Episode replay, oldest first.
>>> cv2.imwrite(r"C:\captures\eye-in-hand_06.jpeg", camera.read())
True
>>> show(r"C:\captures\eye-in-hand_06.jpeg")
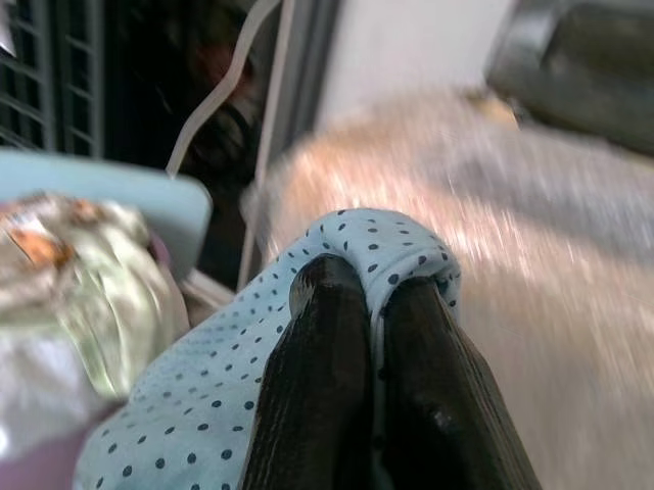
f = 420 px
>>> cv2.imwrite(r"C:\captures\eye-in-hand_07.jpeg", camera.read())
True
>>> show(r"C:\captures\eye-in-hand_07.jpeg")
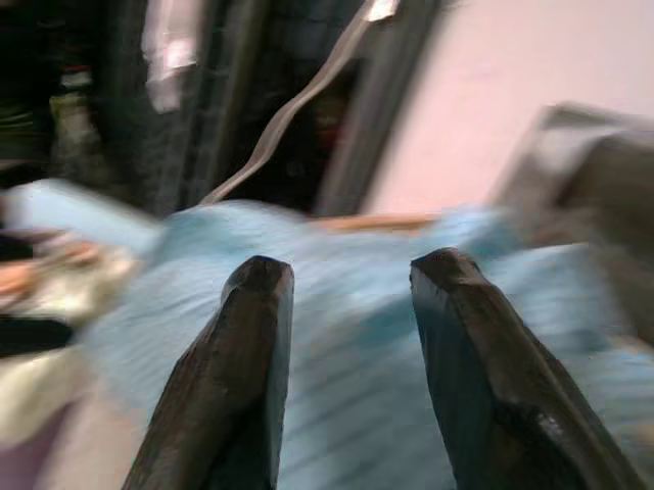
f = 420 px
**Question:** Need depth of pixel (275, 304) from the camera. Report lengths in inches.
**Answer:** Approx. 3 in

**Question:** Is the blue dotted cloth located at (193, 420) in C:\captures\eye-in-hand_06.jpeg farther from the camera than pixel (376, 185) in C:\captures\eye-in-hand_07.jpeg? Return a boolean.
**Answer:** False

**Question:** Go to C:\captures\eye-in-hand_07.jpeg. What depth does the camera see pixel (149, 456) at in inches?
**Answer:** Approx. 2 in

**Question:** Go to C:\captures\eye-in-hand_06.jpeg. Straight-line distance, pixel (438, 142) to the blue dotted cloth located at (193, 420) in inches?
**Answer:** Approx. 9 in

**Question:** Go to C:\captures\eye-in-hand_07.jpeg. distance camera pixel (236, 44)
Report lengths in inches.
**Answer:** Approx. 46 in

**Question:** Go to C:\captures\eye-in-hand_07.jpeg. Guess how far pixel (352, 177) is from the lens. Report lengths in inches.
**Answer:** Approx. 34 in

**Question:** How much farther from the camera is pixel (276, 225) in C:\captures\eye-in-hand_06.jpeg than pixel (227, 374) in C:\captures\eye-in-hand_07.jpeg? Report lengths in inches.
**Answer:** 10 in

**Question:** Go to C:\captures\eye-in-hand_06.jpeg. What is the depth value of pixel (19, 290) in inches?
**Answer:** Approx. 16 in

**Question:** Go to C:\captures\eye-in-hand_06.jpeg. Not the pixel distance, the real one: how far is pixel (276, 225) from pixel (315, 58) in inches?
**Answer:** Approx. 24 in

